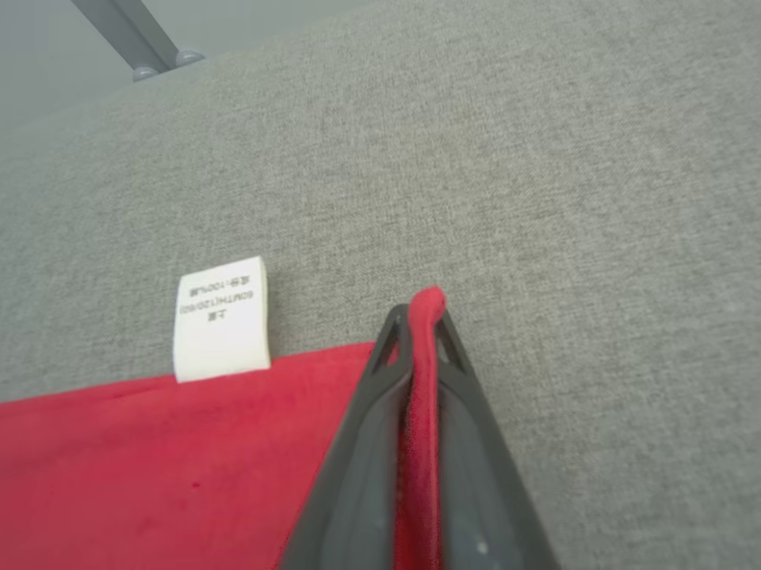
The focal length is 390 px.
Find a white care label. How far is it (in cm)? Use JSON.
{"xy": [222, 317], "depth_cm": 10.8}
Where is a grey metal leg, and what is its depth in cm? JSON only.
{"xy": [134, 39], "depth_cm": 47.1}
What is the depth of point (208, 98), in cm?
19.4
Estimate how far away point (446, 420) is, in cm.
6.9
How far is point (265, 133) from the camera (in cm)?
16.5
